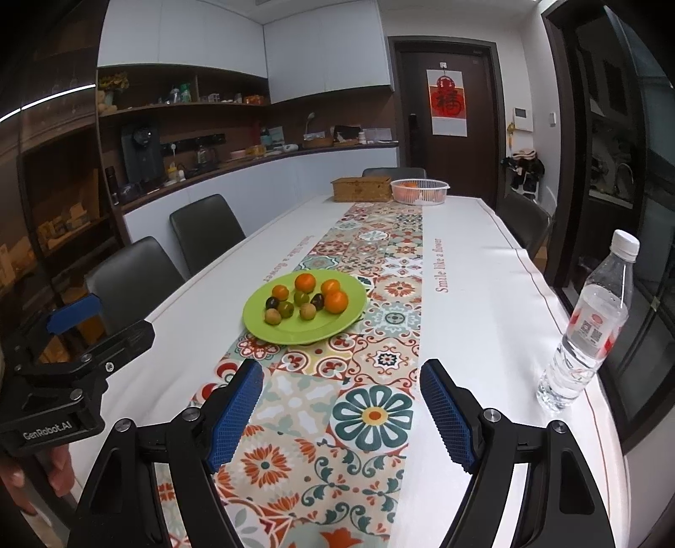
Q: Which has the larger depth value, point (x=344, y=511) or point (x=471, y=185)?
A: point (x=471, y=185)
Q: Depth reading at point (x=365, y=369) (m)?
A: 0.332
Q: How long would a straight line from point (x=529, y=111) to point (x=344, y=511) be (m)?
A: 2.668
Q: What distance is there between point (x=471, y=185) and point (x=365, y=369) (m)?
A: 2.409
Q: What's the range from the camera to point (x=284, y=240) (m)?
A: 0.786
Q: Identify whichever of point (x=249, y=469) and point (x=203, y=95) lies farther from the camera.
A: point (x=203, y=95)
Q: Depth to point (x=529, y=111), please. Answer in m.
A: 1.383
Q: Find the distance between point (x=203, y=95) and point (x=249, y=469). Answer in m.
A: 2.194
